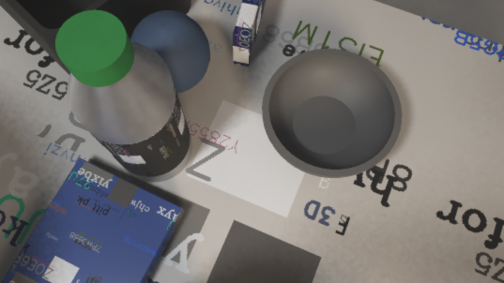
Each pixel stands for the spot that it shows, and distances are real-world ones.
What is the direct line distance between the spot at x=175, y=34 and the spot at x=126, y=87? 9cm.
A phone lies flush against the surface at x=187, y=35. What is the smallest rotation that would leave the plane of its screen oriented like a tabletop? 34°.
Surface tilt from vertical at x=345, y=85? 51°.
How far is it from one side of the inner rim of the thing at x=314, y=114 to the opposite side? 9cm.
